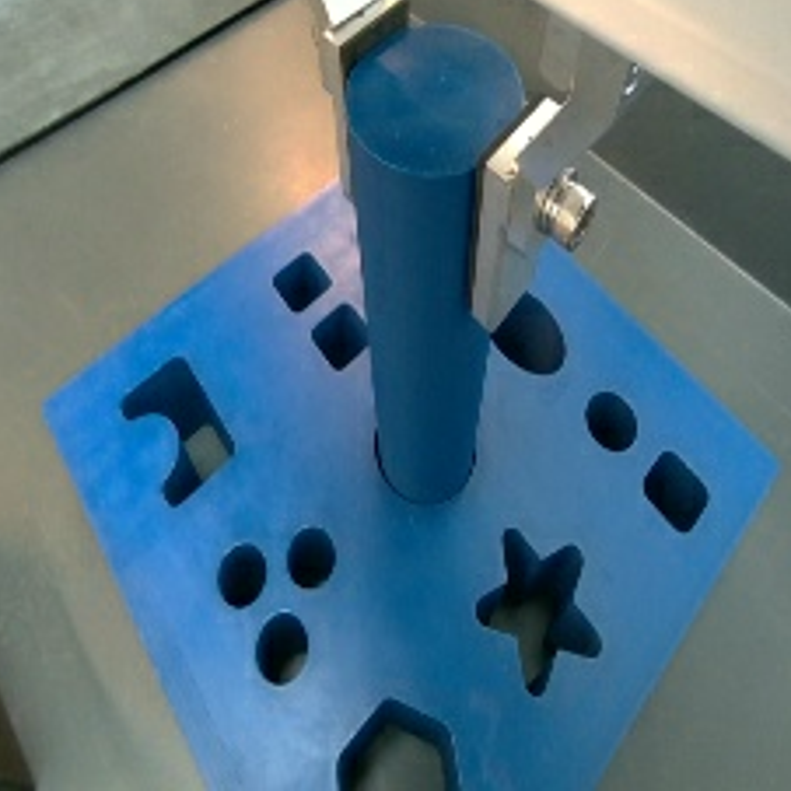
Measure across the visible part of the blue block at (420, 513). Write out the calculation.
Physical size ≈ 22.7 cm
Edge pixels: (174, 704), (650, 336)
Size in the image = √((650 − 174)² + (704 − 336)²) = 602 px
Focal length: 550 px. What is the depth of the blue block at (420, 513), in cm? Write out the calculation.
Depth = focal length × physical size / size in the image = 550 × 22.7 / 602 = 20.7 cm
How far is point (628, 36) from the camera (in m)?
0.075
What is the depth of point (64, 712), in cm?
22.6
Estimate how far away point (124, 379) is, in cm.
23.9
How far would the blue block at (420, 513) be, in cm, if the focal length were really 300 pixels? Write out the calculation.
Depth = focal length × physical size / size in the image = 300 × 22.7 / 602 = 11.3 cm
